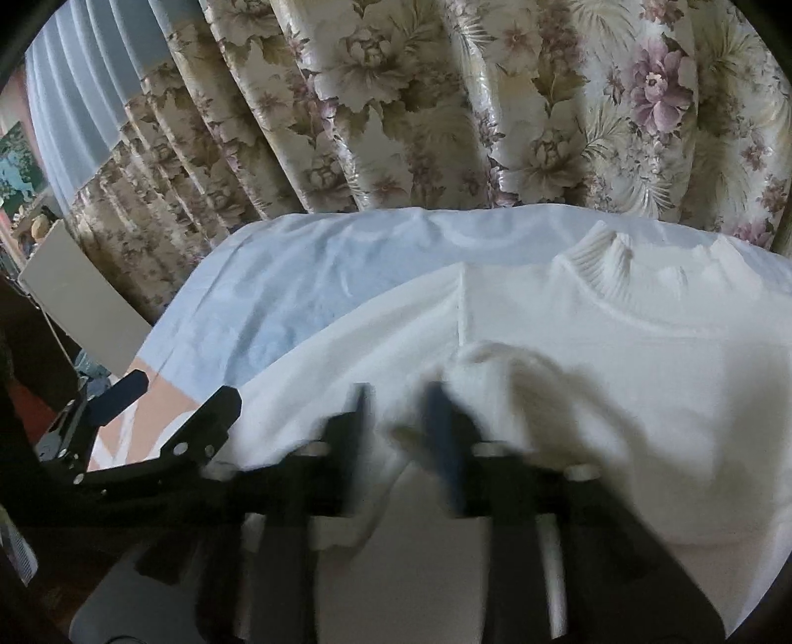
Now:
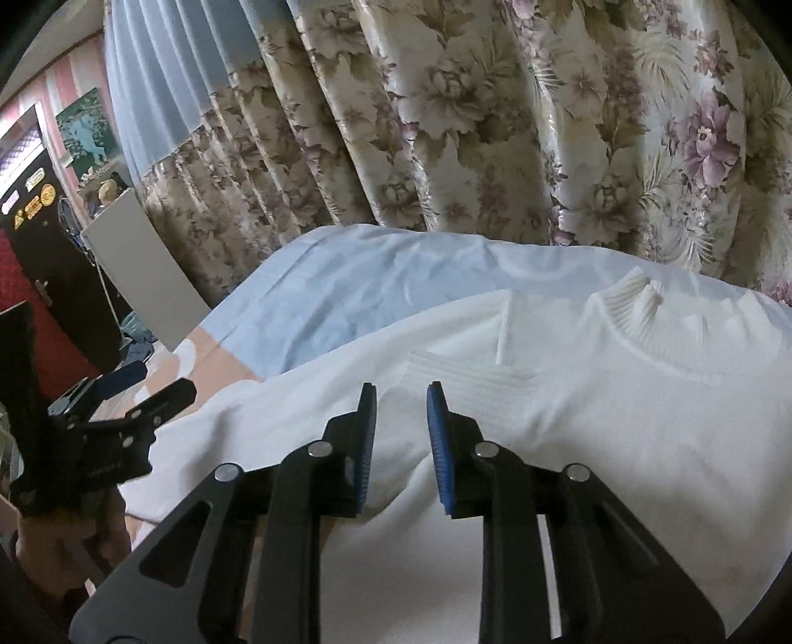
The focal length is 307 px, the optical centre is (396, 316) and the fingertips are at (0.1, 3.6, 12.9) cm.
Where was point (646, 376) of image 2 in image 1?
[628, 338]
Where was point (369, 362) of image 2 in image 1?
[313, 372]
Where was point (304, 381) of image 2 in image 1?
[249, 403]
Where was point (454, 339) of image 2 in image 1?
[406, 330]
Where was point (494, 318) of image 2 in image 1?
[448, 299]
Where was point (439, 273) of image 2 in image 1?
[378, 255]
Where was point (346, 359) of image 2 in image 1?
[290, 371]
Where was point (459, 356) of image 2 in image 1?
[416, 350]
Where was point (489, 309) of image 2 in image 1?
[441, 289]
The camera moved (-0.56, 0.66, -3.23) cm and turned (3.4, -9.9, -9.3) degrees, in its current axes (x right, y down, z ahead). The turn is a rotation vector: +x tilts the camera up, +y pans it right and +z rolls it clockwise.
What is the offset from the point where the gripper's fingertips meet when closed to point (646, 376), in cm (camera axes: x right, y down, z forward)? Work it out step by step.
In image 1: (628, 338)
Lens distortion: too large to triangulate
Depth ≈ 14.1 cm
Right of the camera ≈ 15.7 cm
Down from the camera ≈ 3.8 cm
Offset = (right, down, depth) - fingertips = (15.7, 3.8, 14.1) - (0.1, 3.6, 12.9) = (15.6, 0.2, 1.2) cm
Between the fingers? no
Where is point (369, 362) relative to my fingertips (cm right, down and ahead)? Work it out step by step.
In image 1: (313, 372)
Lens distortion: too large to triangulate
Depth ≈ 21.9 cm
Right of the camera = (x - centre x) * depth / focal length = (369 - 396) * 21.9 / 307 = -1.9 cm
Down from the camera = (y - centre y) * depth / focal length = (362 - 316) * 21.9 / 307 = 3.3 cm
Offset = (right, down, depth) - fingertips = (-1.9, 3.3, 21.9) - (0.1, 3.6, 12.9) = (-2.0, -0.3, 9.0) cm
Between the fingers? no
